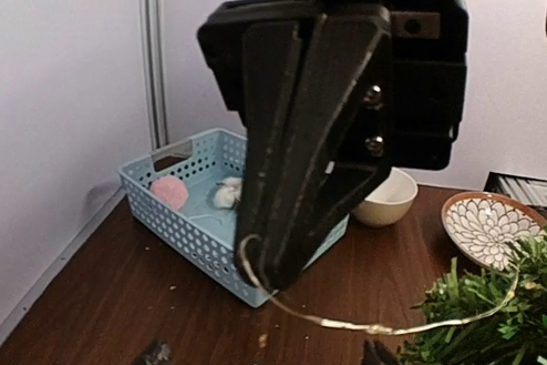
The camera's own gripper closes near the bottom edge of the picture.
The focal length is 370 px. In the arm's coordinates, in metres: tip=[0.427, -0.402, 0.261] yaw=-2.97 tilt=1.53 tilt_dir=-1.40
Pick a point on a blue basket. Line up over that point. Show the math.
Blue basket: at (200, 230)
Going straight down, the gripper lands: below the picture
Error right in the picture ~ -0.074 m
Error up in the picture ~ 0.270 m
Picture right, in the arm's axes = (cos(yaw), sin(yaw)) = (cos(-2.97), sin(-2.97)) = (-0.985, -0.171)
Picture up, in the arm's axes = (-sin(yaw), cos(yaw)) = (0.171, -0.985)
Move = error right * picture right + error up * picture up = -0.074 * (-0.985, -0.171) + 0.270 * (0.171, -0.985) = (0.119, -0.253) m
New position = tip + move = (0.427, -0.402) + (0.119, -0.253) = (0.546, -0.655) m
Length of the move = sqrt(0.119**2 + (-0.253)**2) = 0.280 m
Lined up already (within 0.02 m)? 0.280 >= 0.02, so no
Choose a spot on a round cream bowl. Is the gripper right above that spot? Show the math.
Round cream bowl: at (392, 205)
Going straight down, the gripper lands: below the picture
Error right in the picture ~ 0.172 m
Error up in the picture ~ 0.360 m
Picture right, in the arm's axes = (cos(yaw), sin(yaw)) = (cos(-2.97), sin(-2.97)) = (-0.985, -0.171)
Picture up, in the arm's axes = (-sin(yaw), cos(yaw)) = (0.171, -0.985)
Move = error right * picture right + error up * picture up = 0.172 * (-0.985, -0.171) + 0.360 * (0.171, -0.985) = (-0.108, -0.384) m
New position = tip + move = (0.427, -0.402) + (-0.108, -0.384) = (0.319, -0.786) m
Length of the move = sqrt((-0.108)**2 + (-0.384)**2) = 0.399 m
Lined up (within 0.02 m)? 0.399 >= 0.02, so no
